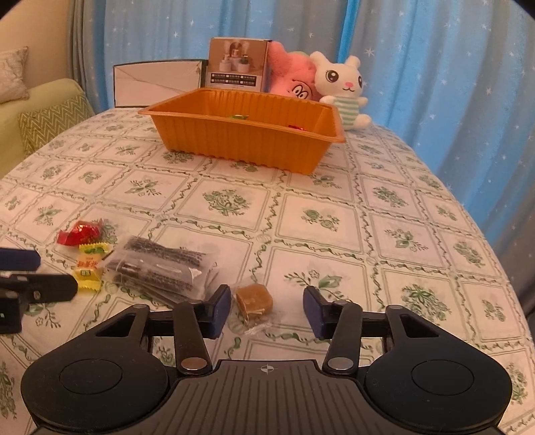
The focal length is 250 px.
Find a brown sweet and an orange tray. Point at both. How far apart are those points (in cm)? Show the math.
Brown sweet: pixel (255, 301), depth ~ 15.9 cm
Orange tray: pixel (192, 121), depth ~ 28.6 cm
Gap in the image plane ~ 20.4 cm
Depth gap = 28.6 - 15.9 = 12.7 cm
Total distance = sqrt(gap in the image plane**2 + depth gap**2) = sqrt(20.4**2 + 12.7**2) = 24.0 cm
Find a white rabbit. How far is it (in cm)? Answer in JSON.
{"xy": [338, 82], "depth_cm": 45.0}
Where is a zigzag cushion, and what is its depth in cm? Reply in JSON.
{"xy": [66, 118], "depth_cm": 83.5}
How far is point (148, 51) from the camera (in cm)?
82.1
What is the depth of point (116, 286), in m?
0.164
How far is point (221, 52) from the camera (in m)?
0.462
